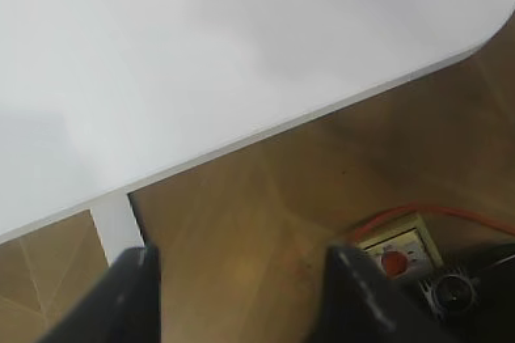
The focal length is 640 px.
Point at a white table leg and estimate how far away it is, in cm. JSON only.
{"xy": [114, 216], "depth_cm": 102.6}
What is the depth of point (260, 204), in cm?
106.3
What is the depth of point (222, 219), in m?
1.06
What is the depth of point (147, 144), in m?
0.31
